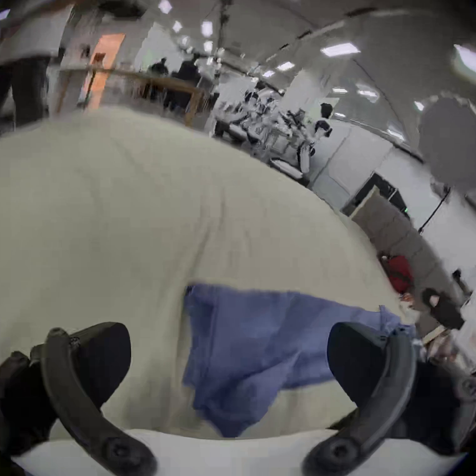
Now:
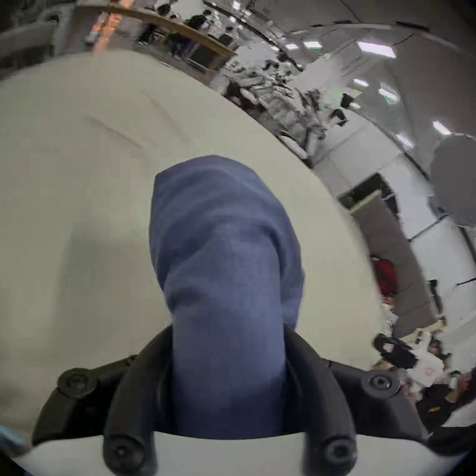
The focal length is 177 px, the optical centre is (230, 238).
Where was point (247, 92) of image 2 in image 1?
[236, 127]
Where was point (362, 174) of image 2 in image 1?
[360, 179]
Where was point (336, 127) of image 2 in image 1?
[322, 139]
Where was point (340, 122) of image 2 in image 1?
[325, 133]
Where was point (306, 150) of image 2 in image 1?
[300, 170]
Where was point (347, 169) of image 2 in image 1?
[344, 178]
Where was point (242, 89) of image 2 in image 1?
[231, 125]
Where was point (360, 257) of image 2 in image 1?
[365, 257]
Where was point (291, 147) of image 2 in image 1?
[284, 169]
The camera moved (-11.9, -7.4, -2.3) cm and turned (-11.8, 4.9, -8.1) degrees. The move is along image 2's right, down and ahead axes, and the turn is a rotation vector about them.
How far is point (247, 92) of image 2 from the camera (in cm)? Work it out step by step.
Match in image 1: (236, 127)
Lens distortion: too large to triangulate
Estimated depth ≈ 262.2 cm
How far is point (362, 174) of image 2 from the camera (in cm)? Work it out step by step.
Match in image 1: (360, 179)
Lens distortion: too large to triangulate
Estimated depth ≈ 231.5 cm
